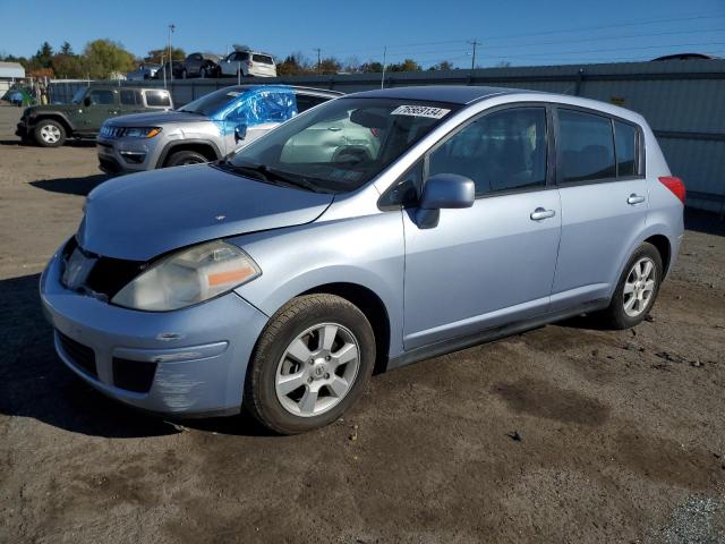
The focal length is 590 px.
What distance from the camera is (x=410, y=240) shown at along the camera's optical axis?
3.07 m

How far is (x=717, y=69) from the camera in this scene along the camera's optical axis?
10.3 m

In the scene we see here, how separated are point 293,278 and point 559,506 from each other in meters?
1.54

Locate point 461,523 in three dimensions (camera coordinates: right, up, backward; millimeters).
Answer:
(411, -1039, -2459)

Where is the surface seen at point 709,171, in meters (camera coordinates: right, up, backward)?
(6.19, 1.79, -10.58)

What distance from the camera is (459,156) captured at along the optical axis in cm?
337

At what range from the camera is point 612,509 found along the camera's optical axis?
2602mm

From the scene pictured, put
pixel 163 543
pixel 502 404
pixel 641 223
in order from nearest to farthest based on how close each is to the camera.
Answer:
pixel 163 543 < pixel 502 404 < pixel 641 223

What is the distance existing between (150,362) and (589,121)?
3294 millimetres

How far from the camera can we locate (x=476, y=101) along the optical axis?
3.49 m

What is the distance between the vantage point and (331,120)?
154 inches

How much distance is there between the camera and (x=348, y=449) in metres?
2.90

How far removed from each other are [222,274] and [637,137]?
11.3 feet

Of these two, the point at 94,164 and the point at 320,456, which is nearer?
the point at 320,456

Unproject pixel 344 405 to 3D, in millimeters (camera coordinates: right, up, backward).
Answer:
(-91, -688, -3068)

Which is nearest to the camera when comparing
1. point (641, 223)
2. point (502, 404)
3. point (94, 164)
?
point (502, 404)

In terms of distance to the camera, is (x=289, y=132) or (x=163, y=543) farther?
(x=289, y=132)

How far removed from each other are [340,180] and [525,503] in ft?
5.98

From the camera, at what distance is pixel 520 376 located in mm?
3793

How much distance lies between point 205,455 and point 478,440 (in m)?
1.36

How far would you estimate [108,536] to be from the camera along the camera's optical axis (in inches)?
88.8

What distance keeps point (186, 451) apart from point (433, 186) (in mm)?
1762

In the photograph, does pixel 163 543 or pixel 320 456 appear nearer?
pixel 163 543
